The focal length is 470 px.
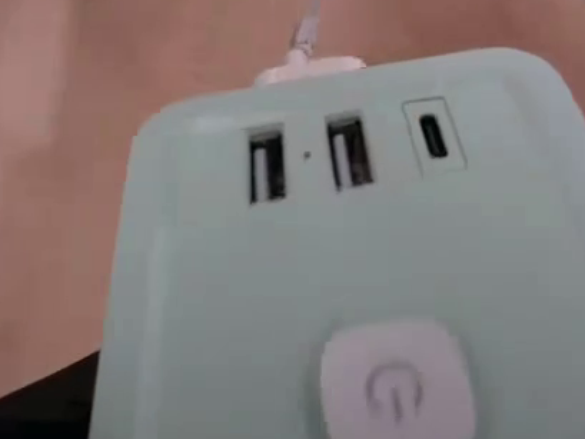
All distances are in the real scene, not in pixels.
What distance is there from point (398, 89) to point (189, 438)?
0.175 ft

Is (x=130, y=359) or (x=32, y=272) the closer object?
(x=130, y=359)

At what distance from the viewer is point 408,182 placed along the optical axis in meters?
0.059

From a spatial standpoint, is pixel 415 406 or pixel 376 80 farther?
pixel 376 80

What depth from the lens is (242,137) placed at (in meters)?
0.069

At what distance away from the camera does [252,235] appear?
61 millimetres

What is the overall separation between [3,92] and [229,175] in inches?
9.94

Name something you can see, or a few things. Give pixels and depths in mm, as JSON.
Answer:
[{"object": "pale green-white charger block", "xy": [406, 305], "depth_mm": 51}]

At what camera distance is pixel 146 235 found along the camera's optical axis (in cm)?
6.4

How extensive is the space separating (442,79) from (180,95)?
0.171 metres

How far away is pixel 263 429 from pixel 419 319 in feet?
0.066

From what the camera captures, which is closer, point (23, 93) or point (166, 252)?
point (166, 252)

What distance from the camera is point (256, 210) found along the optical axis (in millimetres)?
62

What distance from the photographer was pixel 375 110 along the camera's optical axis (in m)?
0.065

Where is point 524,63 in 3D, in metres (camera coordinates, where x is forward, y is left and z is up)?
(0.067, -0.034, 0.023)

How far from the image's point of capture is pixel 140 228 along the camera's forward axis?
0.065 meters

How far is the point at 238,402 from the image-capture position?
5.0cm

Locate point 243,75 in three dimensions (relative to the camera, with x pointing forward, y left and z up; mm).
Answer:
(213, 22, 65)
